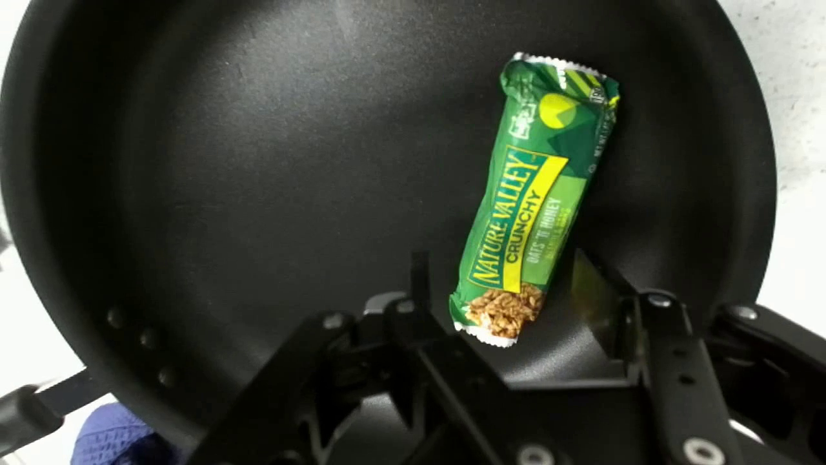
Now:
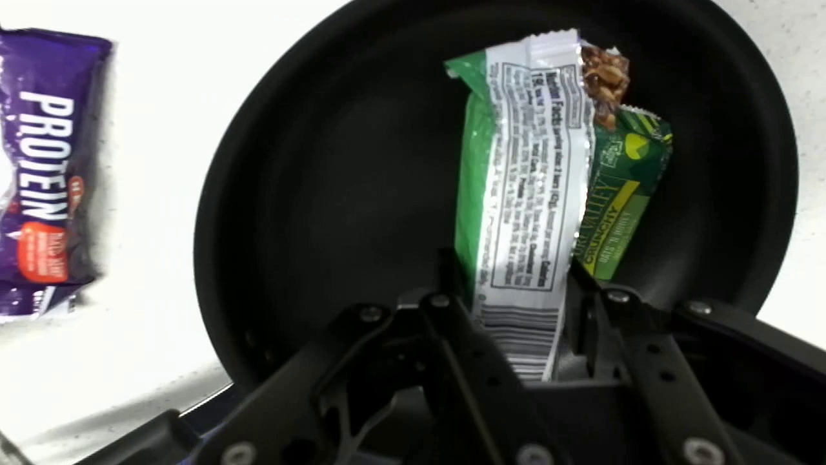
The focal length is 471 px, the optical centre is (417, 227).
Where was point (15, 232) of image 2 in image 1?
out of view
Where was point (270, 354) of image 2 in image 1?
[146, 338]
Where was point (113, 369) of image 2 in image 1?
[38, 339]
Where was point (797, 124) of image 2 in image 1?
out of view
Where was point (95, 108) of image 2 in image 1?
out of view
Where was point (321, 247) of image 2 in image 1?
[207, 225]
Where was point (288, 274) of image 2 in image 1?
[172, 253]
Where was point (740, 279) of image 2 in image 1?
[712, 297]
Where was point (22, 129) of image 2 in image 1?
out of view
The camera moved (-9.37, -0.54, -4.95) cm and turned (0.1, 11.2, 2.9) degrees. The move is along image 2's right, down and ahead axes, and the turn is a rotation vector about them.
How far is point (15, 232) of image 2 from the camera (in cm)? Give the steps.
Same point in image 1: out of view, so can't triangulate
Depth by eye ≈ 21.4 cm
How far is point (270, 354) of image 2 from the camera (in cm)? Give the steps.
Same point in image 1: (146, 338)
Lens distortion: small
Corrected for the turn = (146, 338) rotated by (-0.1, -11.2, -2.9) degrees = (13, 374)
Disparity in x = 13 − 270 = -257 px
Pixels from centre = 13 − 417 = -404 px
Depth = (focal length × move right − pixels from centre × move ahead) / disparity = (471 × (-9.37) − (-404) × (-4.95)) / (-257) = (-4413.27 − 1999.8) / (-257) = -6413.07 / (-257) = 25.0 cm
